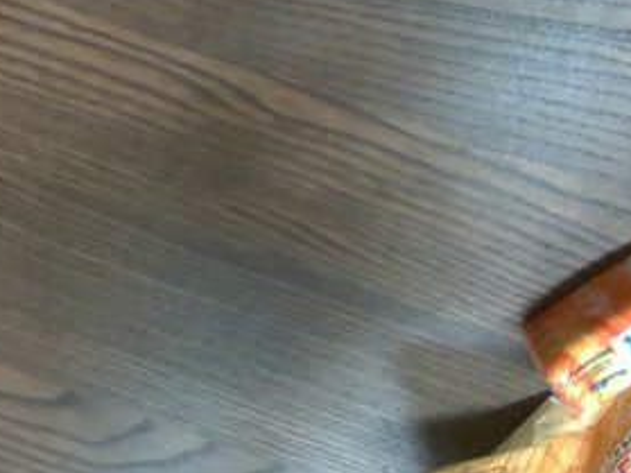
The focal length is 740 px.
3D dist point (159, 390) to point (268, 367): 0.051 meters
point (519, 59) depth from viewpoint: 0.291 meters
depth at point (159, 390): 0.332 meters
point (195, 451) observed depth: 0.337 meters
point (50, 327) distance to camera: 0.331 meters
